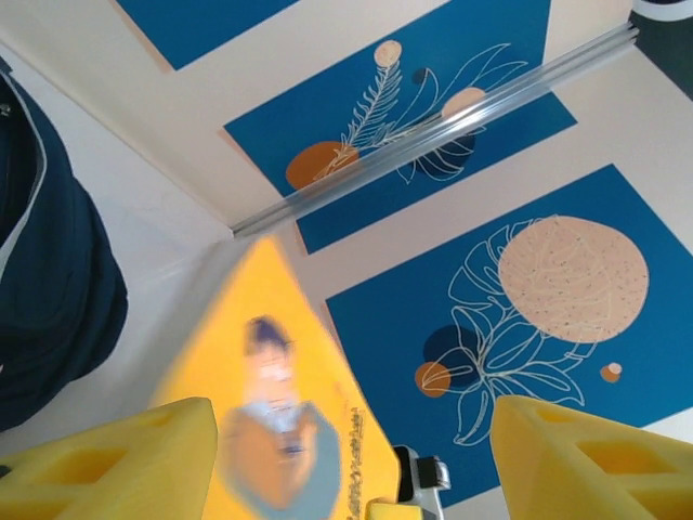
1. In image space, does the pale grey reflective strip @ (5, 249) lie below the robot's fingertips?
no
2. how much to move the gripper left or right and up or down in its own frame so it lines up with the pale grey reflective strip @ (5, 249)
left 18.7 centimetres, then down 2.2 centimetres
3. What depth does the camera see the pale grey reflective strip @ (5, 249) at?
22.7 centimetres
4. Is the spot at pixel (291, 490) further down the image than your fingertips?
yes
